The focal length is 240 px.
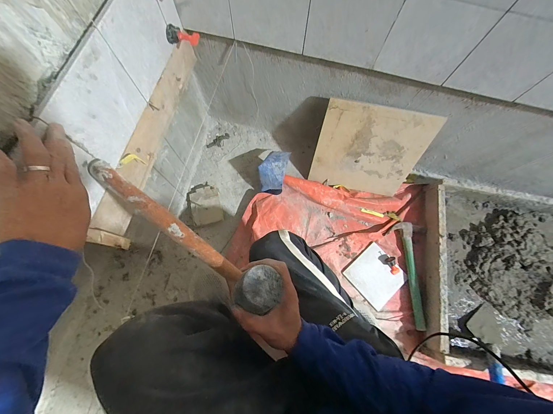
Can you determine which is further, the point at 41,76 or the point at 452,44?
the point at 452,44

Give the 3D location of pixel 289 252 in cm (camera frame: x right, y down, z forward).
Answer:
(2.7, 9.6, 51.1)

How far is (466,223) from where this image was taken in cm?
78.3

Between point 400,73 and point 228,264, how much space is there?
0.51 m

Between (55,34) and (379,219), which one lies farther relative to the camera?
(379,219)

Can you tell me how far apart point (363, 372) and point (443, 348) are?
17.11 inches

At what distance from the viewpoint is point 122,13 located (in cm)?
36.1

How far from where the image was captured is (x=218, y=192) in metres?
0.78

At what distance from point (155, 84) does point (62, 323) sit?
68.6 centimetres

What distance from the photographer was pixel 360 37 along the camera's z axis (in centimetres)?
46.0

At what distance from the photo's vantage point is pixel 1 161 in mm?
226

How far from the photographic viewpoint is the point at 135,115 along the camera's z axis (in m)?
0.44

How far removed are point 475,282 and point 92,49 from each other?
3.344 feet

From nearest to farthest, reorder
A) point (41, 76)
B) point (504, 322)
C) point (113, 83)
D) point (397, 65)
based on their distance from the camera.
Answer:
point (41, 76)
point (113, 83)
point (397, 65)
point (504, 322)

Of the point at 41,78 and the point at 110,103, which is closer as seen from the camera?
the point at 41,78

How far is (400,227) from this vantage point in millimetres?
775

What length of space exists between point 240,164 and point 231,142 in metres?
0.09

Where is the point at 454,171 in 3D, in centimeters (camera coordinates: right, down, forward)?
(58.1, -11.8, 79.9)

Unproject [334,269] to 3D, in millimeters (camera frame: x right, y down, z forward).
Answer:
(177, 192, 747)

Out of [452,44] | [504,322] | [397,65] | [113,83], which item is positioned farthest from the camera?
[504,322]

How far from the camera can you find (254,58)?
57.9 centimetres

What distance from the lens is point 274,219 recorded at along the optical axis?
79.2 centimetres

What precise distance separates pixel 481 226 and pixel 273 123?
0.73 meters
